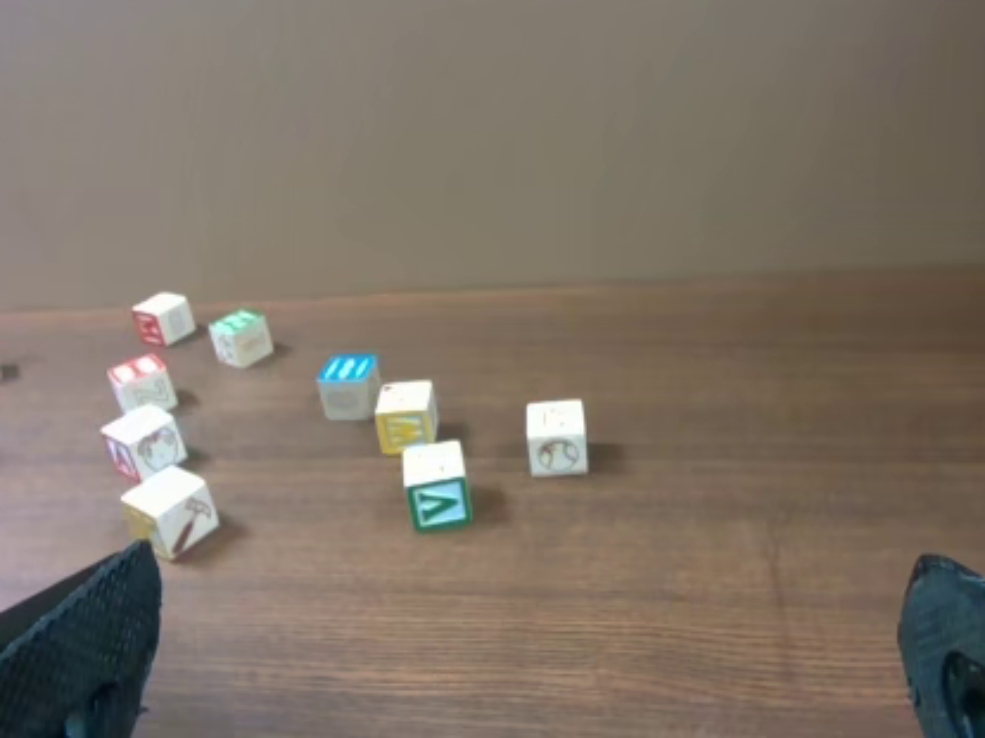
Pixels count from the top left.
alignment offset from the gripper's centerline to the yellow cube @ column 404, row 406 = 0.073 meters left and 0.157 meters down
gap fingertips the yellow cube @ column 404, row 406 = 0.342 meters
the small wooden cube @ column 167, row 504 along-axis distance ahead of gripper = 0.223 meters
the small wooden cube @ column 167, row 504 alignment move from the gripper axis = 0.177 meters left and 0.168 meters down
